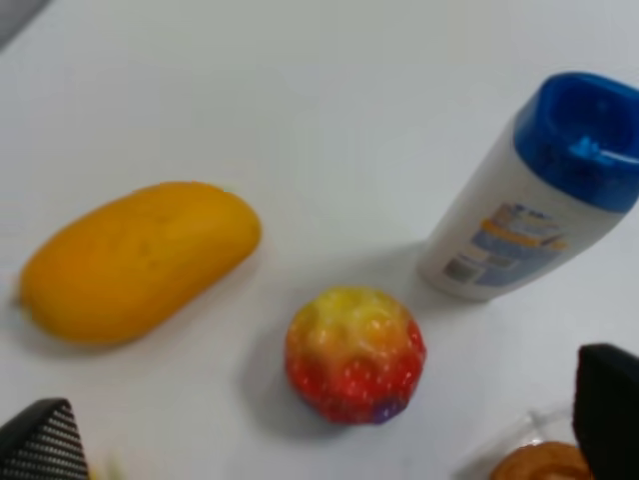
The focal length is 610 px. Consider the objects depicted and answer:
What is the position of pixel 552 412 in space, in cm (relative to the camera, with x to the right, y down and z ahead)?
(11.7, 8.8, 30.7)

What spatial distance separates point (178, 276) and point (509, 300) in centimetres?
17.5

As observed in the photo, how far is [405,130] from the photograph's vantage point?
14.41 inches

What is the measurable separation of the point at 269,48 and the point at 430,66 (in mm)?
103

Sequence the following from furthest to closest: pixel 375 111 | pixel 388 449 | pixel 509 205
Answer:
1. pixel 375 111
2. pixel 388 449
3. pixel 509 205

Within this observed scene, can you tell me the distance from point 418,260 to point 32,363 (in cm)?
20.1

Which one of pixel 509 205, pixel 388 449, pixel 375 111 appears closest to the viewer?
pixel 509 205

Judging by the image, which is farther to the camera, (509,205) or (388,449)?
(388,449)

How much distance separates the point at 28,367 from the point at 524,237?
0.760 feet

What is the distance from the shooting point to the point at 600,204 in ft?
0.66

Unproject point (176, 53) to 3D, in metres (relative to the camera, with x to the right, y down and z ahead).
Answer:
(-0.087, -0.112, 0.373)

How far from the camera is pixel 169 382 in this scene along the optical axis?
0.30 m

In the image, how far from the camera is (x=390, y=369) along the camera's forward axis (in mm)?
253

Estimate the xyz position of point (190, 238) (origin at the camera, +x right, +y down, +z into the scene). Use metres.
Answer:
(-0.058, 0.001, 0.277)

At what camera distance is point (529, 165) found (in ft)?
0.66

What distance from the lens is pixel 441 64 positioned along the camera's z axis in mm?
388

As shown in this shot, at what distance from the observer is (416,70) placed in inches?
15.12

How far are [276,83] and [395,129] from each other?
78 mm

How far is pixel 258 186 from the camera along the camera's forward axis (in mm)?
343

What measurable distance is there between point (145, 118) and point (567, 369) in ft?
0.88

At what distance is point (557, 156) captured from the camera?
19.2 centimetres

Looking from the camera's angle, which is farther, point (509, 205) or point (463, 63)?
point (463, 63)
